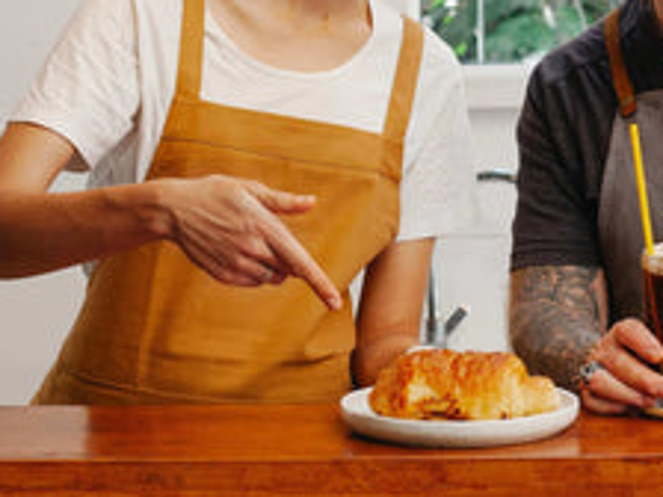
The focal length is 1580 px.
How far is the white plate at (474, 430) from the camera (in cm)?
131.7
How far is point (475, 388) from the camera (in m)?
1.354
